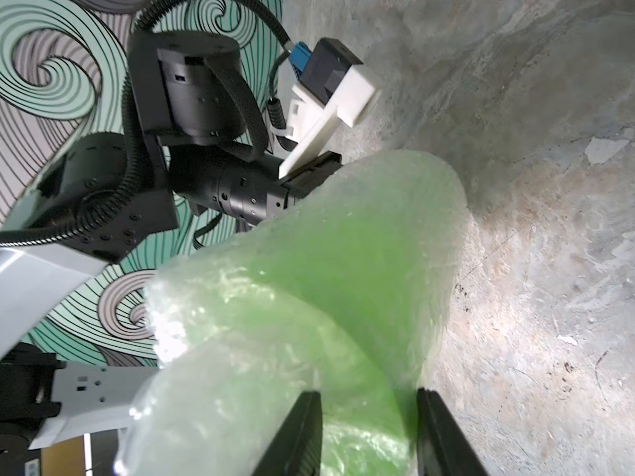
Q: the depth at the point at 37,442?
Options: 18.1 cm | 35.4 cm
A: 35.4 cm
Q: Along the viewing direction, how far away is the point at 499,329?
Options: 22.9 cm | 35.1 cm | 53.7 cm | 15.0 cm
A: 22.9 cm
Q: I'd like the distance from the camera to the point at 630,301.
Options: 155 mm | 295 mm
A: 155 mm
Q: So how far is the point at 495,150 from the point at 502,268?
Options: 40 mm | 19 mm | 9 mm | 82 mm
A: 82 mm
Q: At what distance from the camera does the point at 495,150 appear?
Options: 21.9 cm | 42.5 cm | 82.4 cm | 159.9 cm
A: 21.9 cm
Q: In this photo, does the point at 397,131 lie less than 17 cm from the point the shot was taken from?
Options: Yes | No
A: No
